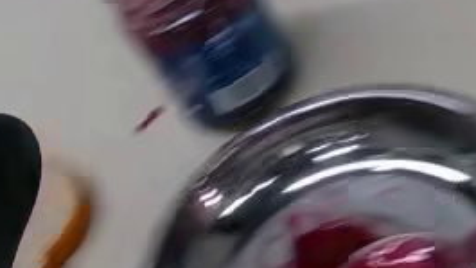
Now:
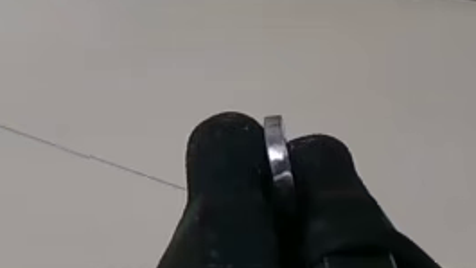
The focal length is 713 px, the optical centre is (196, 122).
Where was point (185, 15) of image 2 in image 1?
out of view
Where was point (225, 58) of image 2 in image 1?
out of view
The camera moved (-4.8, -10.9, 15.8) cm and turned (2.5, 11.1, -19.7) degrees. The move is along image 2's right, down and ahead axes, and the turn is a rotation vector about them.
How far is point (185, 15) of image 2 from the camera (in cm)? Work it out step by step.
Match in image 1: out of view, so can't triangulate
Estimated depth: about 34.2 cm
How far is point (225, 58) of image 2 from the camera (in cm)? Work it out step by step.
Match in image 1: out of view, so can't triangulate
Estimated depth: about 31.4 cm
